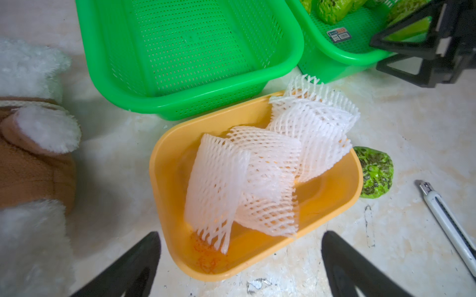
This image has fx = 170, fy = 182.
What are the camera-frame x, y, z coordinates of the plush bear, in m? The axes are x right, y down, z forward.
=> (-0.192, 0.049, 0.164)
